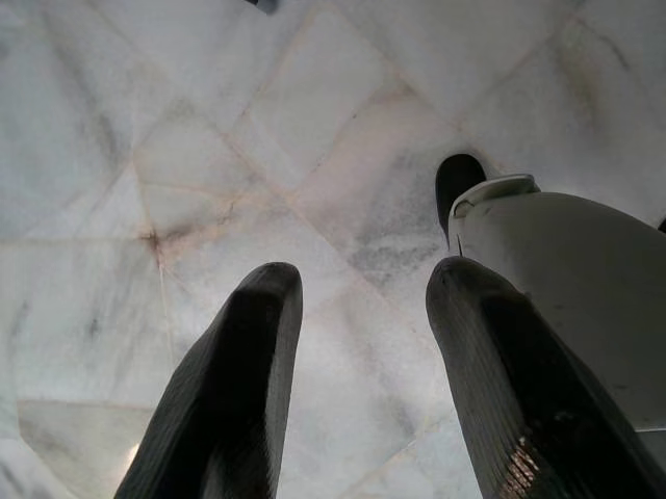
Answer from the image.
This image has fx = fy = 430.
Which is closer to the camera if you compare the spot at pixel 580,103 and the floor at 156,155? -> the spot at pixel 580,103
Checking: how far is the spot at pixel 474,71 from my camera right now? -> 0.608 m
distance from camera to the spot at pixel 23,256? -> 0.821 m
Is the gap between the camera and the spot at pixel 74,299 smaller than 0.33 m? -> no
what depth is the spot at pixel 180,136 at -> 0.707 m
depth from camera for the spot at pixel 408,23 -> 0.615 m
Estimate depth: the spot at pixel 442,84. -> 0.616 m
